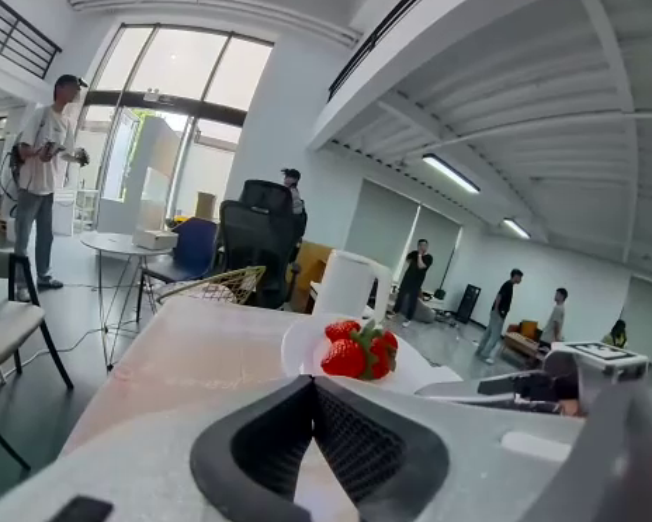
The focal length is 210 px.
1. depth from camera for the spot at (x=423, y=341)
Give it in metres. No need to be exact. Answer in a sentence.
It's 3.5 m away.
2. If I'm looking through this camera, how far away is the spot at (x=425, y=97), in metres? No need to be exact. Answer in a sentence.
The spot at (x=425, y=97) sits about 1.9 m away.
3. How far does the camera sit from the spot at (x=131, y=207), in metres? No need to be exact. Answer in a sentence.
It's roughly 2.0 m from the lens.
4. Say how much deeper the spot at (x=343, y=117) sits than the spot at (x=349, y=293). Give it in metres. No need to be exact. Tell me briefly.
Looks like 1.8 m.
